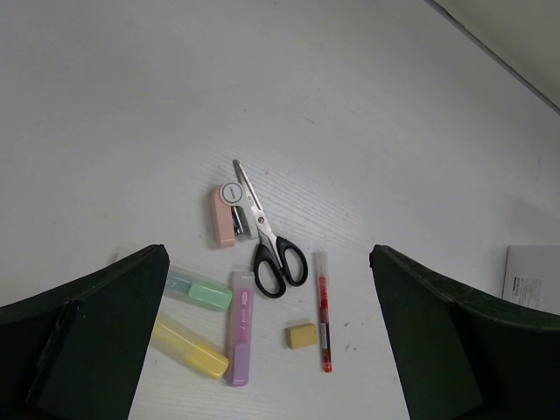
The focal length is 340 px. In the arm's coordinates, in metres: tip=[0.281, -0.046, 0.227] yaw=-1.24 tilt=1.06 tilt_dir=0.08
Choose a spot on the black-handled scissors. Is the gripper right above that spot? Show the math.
Black-handled scissors: pixel (273, 247)
Spot straight below the gripper: (190, 254)
Offset right in the image ≈ 0.090 m
Offset up in the image ≈ 0.008 m
Image right, in the arm's axes = (cos(yaw), sin(yaw)) = (cos(-1.24), sin(-1.24)) = (0.325, -0.946)
Image up, in the arm's axes = (-sin(yaw), cos(yaw)) = (0.946, 0.325)
Move = offset right · image right + offset up · image up = 0.090 · (0.325, -0.946) + 0.008 · (0.946, 0.325) = (0.037, -0.083) m
Goal = tip + move = (0.281, -0.046) + (0.037, -0.083) = (0.318, -0.129) m
Length of the move = √(0.037² + (-0.083)²) = 0.091 m
Lined up (within 0.02 m)? 0.091 ≥ 0.02, so no
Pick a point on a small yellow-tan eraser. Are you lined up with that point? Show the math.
Small yellow-tan eraser: pixel (302, 336)
Spot straight below the gripper: (190, 254)
Offset right in the image ≈ 0.123 m
Offset up in the image ≈ -0.091 m
Image right, in the arm's axes = (cos(yaw), sin(yaw)) = (cos(-1.24), sin(-1.24)) = (0.325, -0.946)
Image up, in the arm's axes = (-sin(yaw), cos(yaw)) = (0.946, 0.325)
Move = offset right · image right + offset up · image up = 0.123 · (0.325, -0.946) + (-0.091) · (0.946, 0.325) = (-0.046, -0.146) m
Goal = tip + move = (0.281, -0.046) + (-0.046, -0.146) = (0.235, -0.192) m
Length of the move = √((-0.046)² + (-0.146)²) = 0.153 m
Lined up (within 0.02 m)? 0.153 ≥ 0.02, so no
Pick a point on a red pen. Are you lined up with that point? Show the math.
Red pen: pixel (321, 262)
Spot straight below the gripper: (190, 254)
Offset right in the image ≈ 0.153 m
Offset up in the image ≈ -0.009 m
Image right, in the arm's axes = (cos(yaw), sin(yaw)) = (cos(-1.24), sin(-1.24)) = (0.325, -0.946)
Image up, in the arm's axes = (-sin(yaw), cos(yaw)) = (0.946, 0.325)
Move = offset right · image right + offset up · image up = 0.153 · (0.325, -0.946) + (-0.009) · (0.946, 0.325) = (0.041, -0.148) m
Goal = tip + move = (0.281, -0.046) + (0.041, -0.148) = (0.322, -0.194) m
Length of the move = √(0.041² + (-0.148)²) = 0.154 m
Lined up (within 0.02 m)? 0.154 ≥ 0.02, so no
